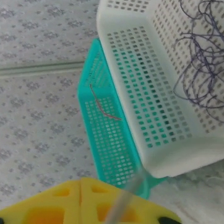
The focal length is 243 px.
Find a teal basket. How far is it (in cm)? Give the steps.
Pixel: (86, 83)
Opposite edges: (83, 65), (125, 185)
Apparent span = √((125 − 83)² + (185 − 65)²) = 127 px
Physical span ≈ 33.1 cm
Depth = focal length × physical span / apparent span = 243 × 33.1 / 127 = 63.3 cm
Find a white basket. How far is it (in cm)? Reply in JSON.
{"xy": [138, 73], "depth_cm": 46.0}
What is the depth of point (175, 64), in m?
0.439
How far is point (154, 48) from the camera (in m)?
0.479
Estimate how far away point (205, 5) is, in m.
0.355
